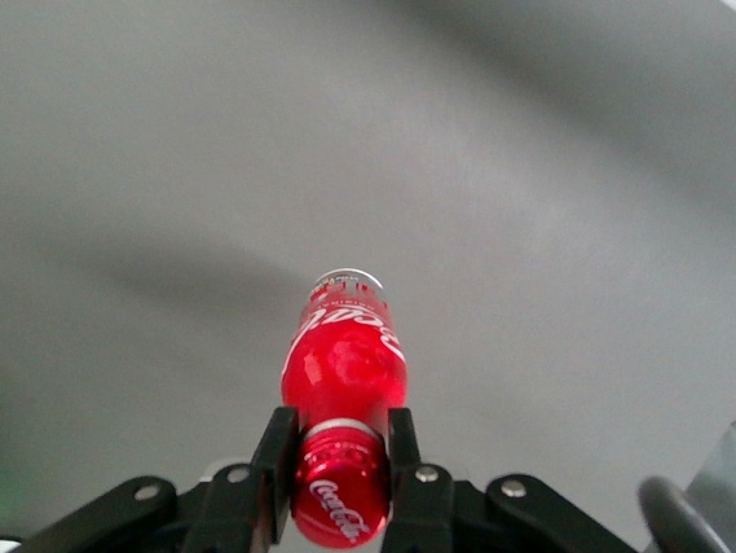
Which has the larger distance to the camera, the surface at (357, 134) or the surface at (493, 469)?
surface at (493, 469)
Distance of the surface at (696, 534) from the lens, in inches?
10.2
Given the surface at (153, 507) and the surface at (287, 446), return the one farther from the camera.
surface at (287, 446)
